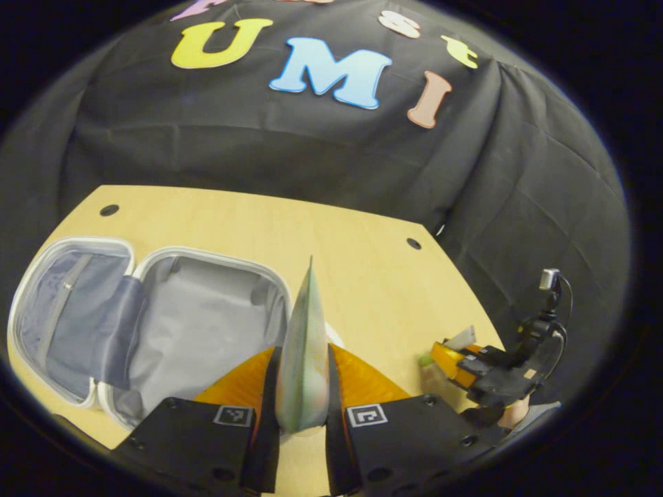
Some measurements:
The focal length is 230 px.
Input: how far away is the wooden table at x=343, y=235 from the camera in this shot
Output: 0.615 m
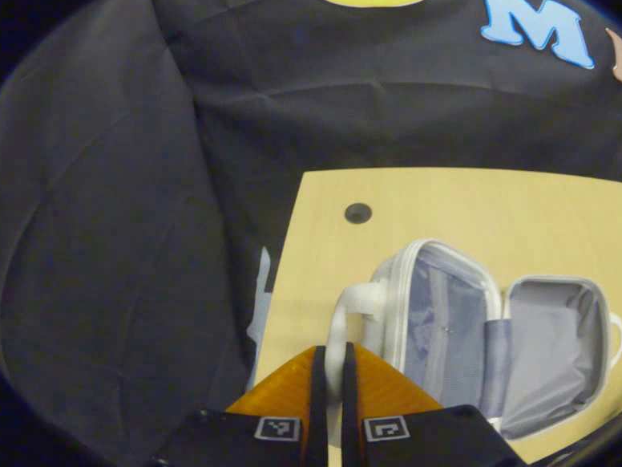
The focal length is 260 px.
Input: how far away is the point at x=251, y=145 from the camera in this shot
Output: 0.902 m
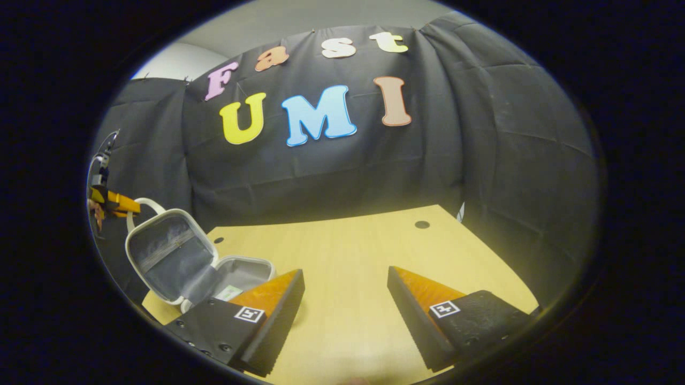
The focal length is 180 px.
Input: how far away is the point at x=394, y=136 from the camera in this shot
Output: 0.747 m
